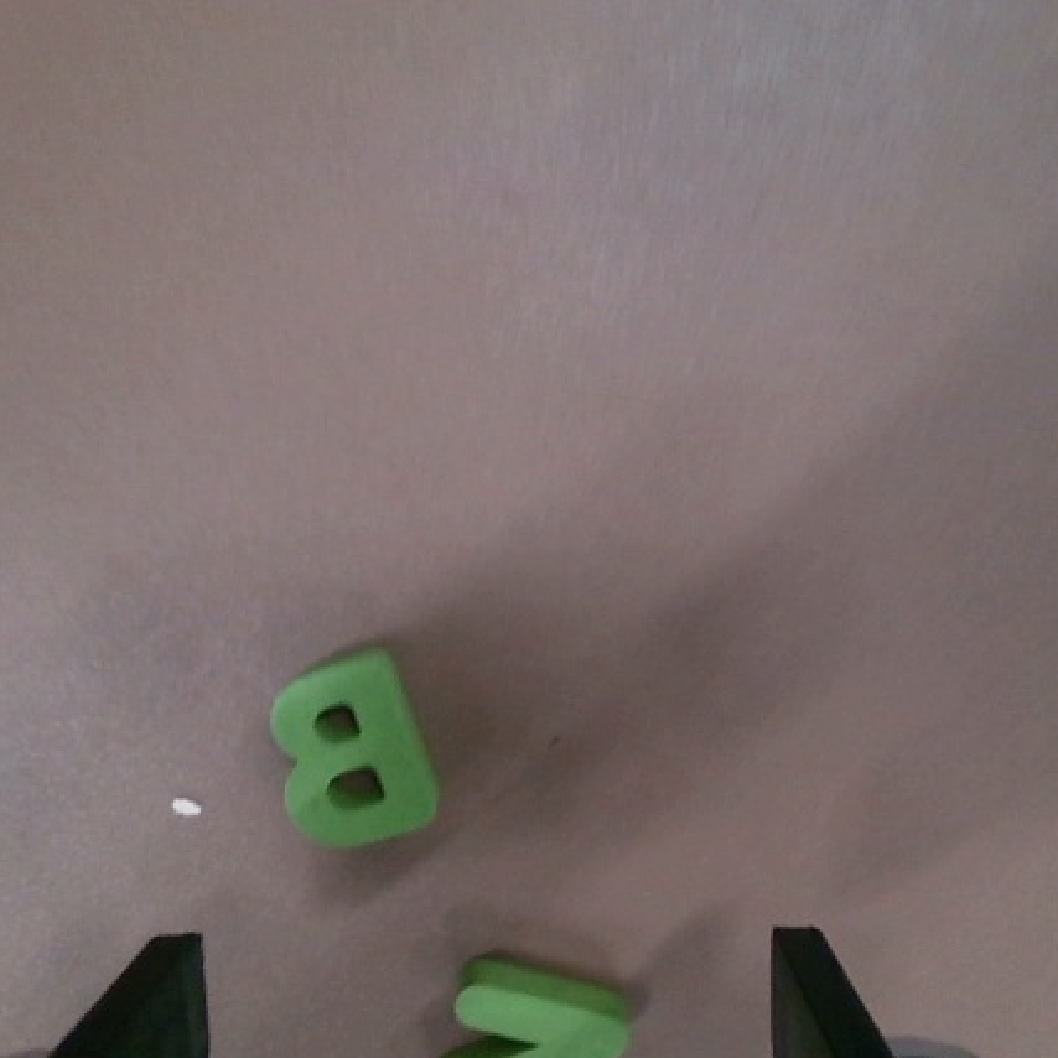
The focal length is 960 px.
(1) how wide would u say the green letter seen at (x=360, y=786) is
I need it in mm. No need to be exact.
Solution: 22 mm
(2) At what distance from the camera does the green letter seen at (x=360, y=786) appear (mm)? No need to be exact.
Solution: 168 mm
